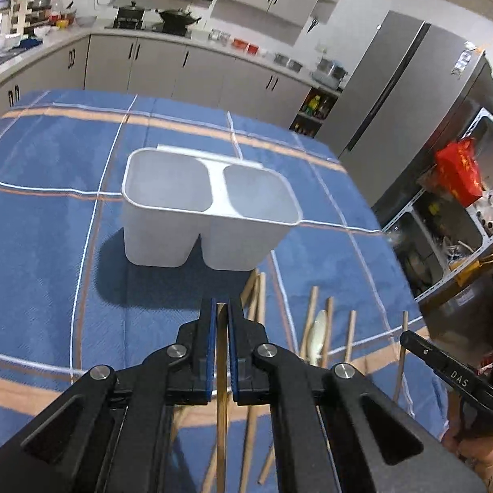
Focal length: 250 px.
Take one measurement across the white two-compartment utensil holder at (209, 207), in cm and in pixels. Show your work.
Physical span ~ 11.2 cm
Opposite edges: (208, 266), (215, 155)
Span in the image = sqrt((215 - 208)**2 + (266 - 155)**2) = 111 px
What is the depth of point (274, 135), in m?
0.54
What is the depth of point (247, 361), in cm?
7.1
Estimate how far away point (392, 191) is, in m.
1.26
